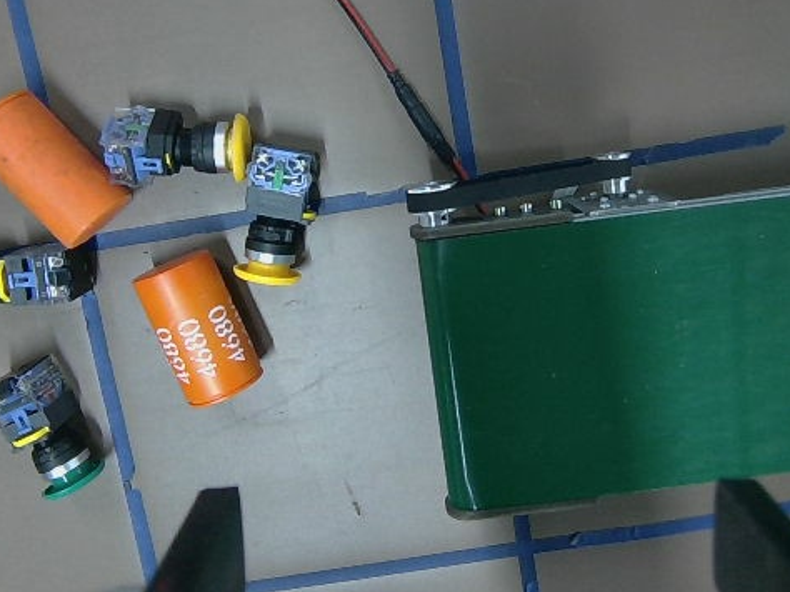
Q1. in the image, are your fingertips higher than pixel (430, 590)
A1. yes

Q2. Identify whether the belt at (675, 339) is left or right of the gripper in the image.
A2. right

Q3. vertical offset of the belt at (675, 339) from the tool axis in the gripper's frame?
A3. down 29 mm

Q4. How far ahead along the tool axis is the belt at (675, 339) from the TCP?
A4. 238 mm

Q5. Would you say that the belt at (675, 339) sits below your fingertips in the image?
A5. no

